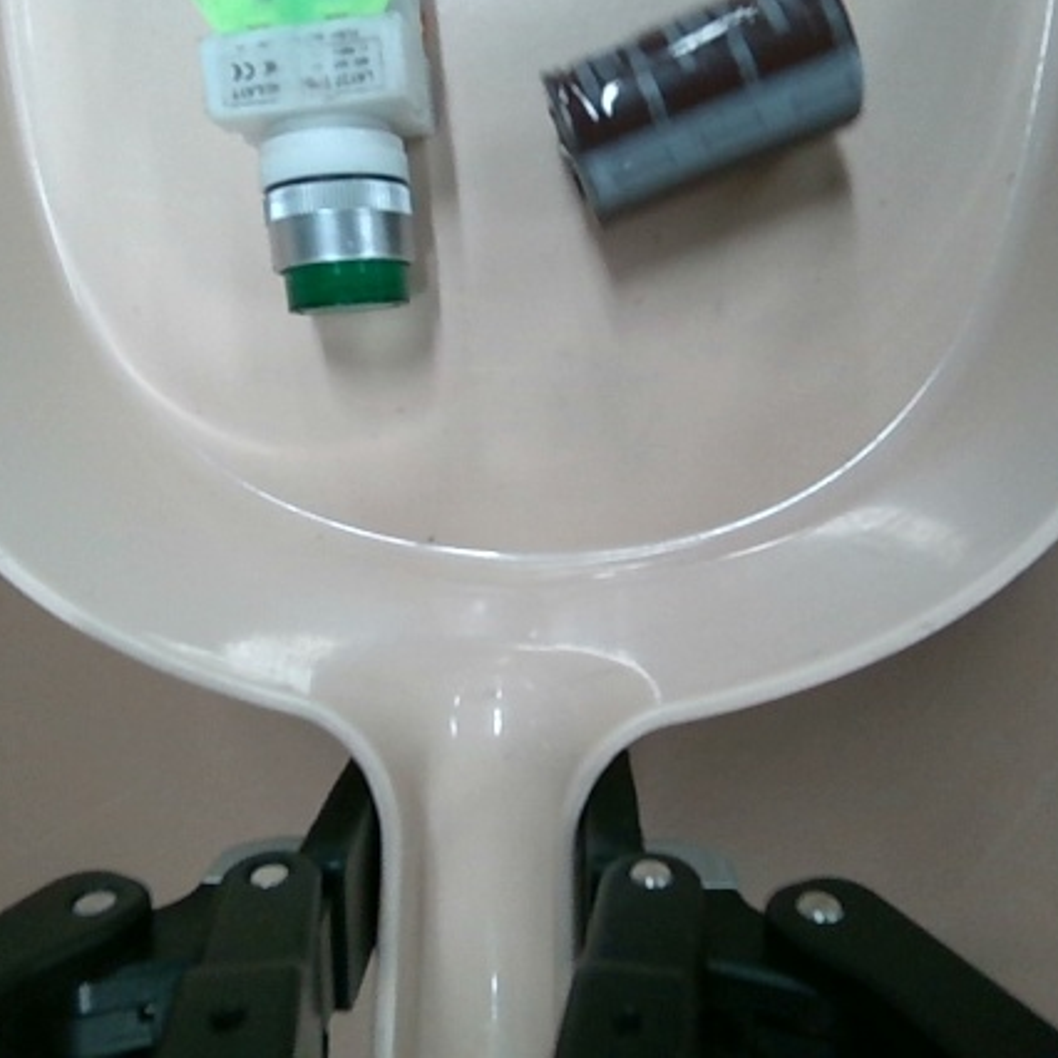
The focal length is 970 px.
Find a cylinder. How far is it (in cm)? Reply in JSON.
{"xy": [704, 90], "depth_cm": 19.2}
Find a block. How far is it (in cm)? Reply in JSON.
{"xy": [311, 90], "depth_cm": 19.6}
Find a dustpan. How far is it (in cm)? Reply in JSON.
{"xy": [515, 490], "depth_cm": 22.4}
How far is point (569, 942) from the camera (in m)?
0.135
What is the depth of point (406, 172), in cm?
20.9
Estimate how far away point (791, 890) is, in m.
0.113
